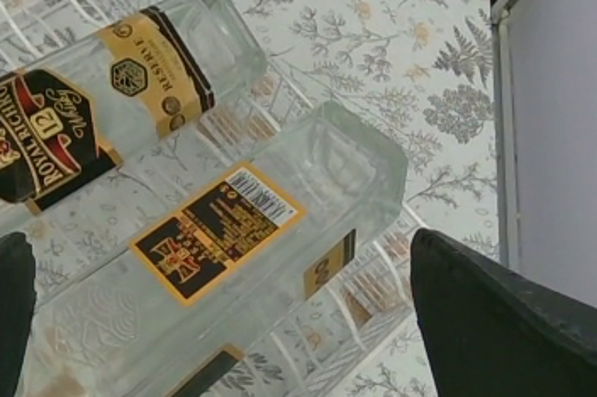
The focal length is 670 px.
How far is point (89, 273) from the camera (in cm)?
30.2
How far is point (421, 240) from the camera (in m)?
0.145
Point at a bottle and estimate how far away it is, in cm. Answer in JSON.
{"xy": [139, 335], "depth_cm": 28.2}
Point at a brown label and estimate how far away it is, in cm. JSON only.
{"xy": [192, 250], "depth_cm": 30.1}
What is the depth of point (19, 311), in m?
0.138
